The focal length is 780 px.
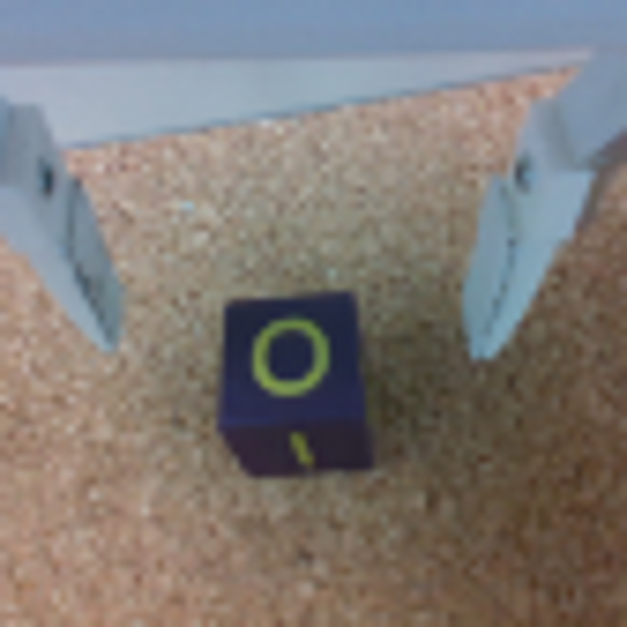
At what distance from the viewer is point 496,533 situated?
0.640 ft

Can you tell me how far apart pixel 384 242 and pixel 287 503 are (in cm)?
8.8

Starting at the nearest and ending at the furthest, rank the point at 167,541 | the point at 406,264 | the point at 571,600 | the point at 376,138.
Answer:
the point at 571,600 → the point at 167,541 → the point at 406,264 → the point at 376,138

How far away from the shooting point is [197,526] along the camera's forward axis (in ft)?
0.677

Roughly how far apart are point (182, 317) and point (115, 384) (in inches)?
1.12

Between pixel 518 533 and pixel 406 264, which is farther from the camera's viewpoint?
pixel 406 264

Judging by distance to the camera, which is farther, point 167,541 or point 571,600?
point 167,541

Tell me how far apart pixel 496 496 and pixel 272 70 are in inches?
6.64

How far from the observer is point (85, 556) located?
0.678ft

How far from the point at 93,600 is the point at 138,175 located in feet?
0.472

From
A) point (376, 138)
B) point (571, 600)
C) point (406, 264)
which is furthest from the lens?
point (376, 138)

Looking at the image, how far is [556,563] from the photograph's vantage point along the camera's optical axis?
190 mm

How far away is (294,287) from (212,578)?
3.51 inches

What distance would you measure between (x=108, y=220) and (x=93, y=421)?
75 mm

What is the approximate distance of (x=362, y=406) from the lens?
18.3 cm

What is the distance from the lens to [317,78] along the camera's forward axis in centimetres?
28.3

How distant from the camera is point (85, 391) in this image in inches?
9.18

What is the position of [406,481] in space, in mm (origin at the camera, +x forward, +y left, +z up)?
(205, -22, -44)

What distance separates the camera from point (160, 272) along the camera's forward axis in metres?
0.253

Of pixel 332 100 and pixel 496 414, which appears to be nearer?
pixel 496 414

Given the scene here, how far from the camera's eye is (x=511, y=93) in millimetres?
274

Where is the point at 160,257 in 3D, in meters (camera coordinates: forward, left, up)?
(0.256, 0.052, 0.019)

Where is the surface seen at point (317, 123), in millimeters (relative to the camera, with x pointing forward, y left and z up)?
(279, 1, 68)
